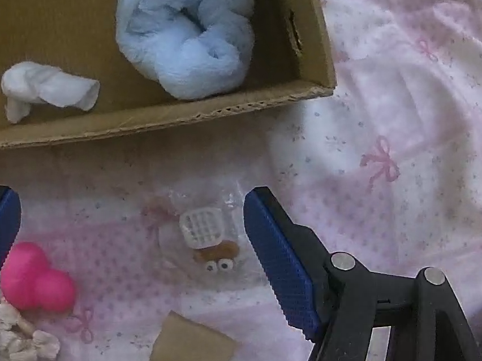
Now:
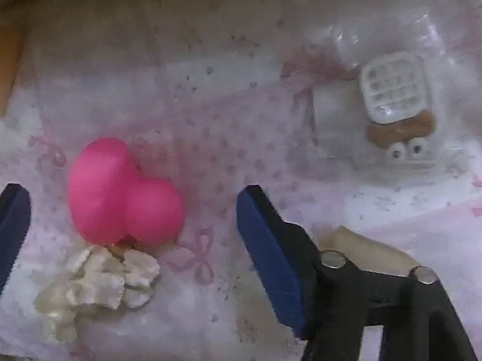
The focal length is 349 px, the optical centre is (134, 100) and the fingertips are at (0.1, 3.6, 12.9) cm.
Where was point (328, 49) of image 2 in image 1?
[167, 201]
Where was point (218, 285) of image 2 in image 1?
[95, 344]
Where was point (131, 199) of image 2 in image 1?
[39, 281]
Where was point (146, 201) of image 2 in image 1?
[50, 285]
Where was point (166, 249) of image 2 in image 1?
[63, 318]
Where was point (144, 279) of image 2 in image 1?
[48, 338]
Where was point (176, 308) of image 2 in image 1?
[68, 358]
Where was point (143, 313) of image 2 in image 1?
out of view
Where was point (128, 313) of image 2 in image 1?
out of view
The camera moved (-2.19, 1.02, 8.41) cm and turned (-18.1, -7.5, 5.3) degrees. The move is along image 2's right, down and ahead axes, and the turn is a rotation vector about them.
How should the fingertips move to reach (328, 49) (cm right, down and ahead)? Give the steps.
In image 1: (167, 201)
Lens distortion: too large to triangulate
Estimated depth ~ 10.9 cm
Right of the camera ~ 6.9 cm
Down from the camera ~ -1.8 cm
Offset = (right, down, depth) - fingertips = (6.9, -1.8, 10.9) - (0.1, 3.6, 12.9) = (6.8, -5.4, -2.0) cm
Is that point where the fingertips would close? no
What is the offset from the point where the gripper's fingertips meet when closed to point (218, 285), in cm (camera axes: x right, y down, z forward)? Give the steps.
In image 1: (95, 344)
Lens distortion: too large to triangulate
Estimated depth ~ 12.8 cm
Right of the camera ~ 3.5 cm
Down from the camera ~ 7.7 cm
Offset = (right, down, depth) - fingertips = (3.5, 7.7, 12.8) - (0.1, 3.6, 12.9) = (3.4, 4.1, -0.1) cm
Is that point where the fingertips would close? no
